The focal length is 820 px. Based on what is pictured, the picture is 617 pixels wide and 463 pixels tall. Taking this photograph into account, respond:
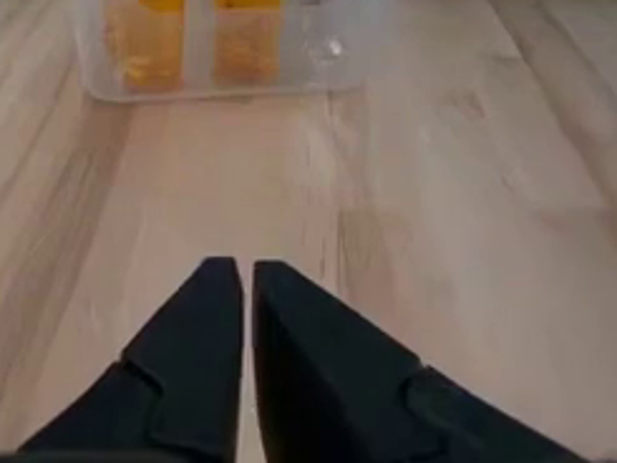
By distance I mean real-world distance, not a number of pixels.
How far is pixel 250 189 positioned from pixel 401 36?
25.3 cm

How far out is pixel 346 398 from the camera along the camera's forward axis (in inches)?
2.79

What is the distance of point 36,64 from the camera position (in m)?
0.507

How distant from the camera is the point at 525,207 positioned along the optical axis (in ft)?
1.425

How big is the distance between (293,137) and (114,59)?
0.117 metres

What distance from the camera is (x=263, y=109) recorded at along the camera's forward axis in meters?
0.491

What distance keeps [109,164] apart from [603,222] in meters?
0.251

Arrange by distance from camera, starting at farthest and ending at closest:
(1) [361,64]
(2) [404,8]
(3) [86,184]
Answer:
(2) [404,8] → (1) [361,64] → (3) [86,184]

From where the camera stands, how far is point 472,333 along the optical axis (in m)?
0.351

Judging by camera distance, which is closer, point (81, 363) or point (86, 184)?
point (81, 363)

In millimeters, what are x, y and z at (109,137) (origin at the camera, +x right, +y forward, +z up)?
(-111, 441, 52)

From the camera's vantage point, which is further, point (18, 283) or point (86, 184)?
point (86, 184)

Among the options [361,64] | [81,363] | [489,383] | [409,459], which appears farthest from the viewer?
[361,64]

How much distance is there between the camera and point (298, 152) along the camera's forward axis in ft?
1.484

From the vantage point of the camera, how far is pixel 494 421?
0.069 m

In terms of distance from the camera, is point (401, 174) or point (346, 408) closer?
point (346, 408)

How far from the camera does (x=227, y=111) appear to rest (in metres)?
0.482

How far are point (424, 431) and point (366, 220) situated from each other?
343mm

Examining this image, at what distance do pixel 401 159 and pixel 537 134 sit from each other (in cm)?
9.5

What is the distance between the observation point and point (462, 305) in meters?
0.363

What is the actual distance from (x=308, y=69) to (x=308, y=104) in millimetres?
24

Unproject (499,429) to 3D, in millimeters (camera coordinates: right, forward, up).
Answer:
(14, 67, -15)

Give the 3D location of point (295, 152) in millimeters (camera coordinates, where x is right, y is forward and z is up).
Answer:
(-8, 452, 44)
